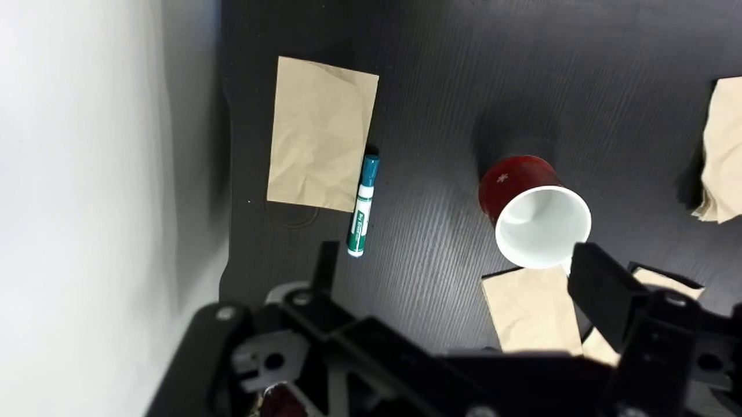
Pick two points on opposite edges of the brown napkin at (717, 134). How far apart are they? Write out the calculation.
Real size ≈ 16.1 cm
Opposite edges: (717, 83), (717, 221)
Apparent size = 221 - 83 = 138 px
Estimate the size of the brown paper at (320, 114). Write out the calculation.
Real size ≈ 16.3 cm
Opposite edges: (304, 204), (329, 65)
Apparent size = √((329 - 304)² + (204 - 65)²) = 141 px
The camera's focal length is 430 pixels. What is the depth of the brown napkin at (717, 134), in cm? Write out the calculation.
Distance = focal length × real size / apparent size = 430 × 16.1 / 138 = 50.2 cm
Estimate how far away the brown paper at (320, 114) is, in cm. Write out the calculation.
Distance = focal length × real size / apparent size = 430 × 16.3 / 141 = 49.7 cm
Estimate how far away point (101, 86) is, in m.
0.445
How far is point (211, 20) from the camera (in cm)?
63.4
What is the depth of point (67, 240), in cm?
43.9
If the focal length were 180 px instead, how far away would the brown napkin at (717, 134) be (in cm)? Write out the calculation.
Distance = focal length × real size / apparent size = 180 × 16.1 / 138 = 21.0 cm
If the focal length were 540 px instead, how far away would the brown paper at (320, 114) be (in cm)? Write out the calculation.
Distance = focal length × real size / apparent size = 540 × 16.3 / 141 = 62.4 cm
